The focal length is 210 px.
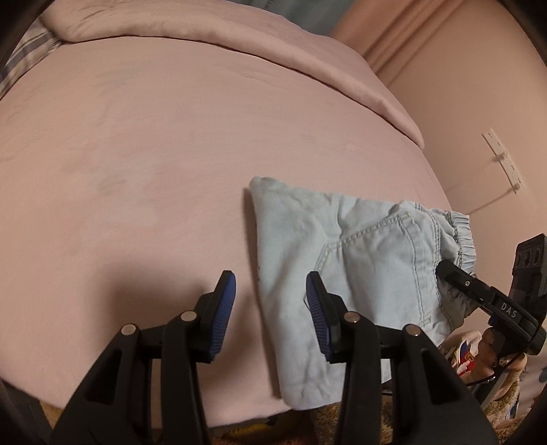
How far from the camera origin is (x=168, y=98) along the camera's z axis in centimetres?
25.0

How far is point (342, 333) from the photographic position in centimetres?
6.9

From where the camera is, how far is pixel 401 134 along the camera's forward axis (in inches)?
29.51

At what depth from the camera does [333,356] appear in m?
0.062

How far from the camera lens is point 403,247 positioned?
153mm

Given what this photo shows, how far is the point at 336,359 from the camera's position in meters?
0.062

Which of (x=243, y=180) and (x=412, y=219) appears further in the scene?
(x=243, y=180)

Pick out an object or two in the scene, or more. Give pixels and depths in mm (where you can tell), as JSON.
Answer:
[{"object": "light blue denim pants", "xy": [345, 274]}, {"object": "wall", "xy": [478, 120]}, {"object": "pink bed", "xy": [154, 154], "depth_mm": 202}]

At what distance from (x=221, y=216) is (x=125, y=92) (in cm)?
26.9

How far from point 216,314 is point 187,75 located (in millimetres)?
410

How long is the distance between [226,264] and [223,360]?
3.35 inches

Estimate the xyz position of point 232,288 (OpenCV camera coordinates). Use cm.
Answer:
(-2.2, 3.4, 11.0)

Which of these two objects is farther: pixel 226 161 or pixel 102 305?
pixel 226 161

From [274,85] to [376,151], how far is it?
12.23 inches

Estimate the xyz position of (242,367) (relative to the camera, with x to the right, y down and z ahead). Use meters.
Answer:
(-0.026, 0.119, 0.146)

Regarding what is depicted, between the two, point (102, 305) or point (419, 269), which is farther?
point (419, 269)

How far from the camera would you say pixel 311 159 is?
12.67 inches

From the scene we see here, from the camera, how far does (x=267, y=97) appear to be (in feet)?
1.189
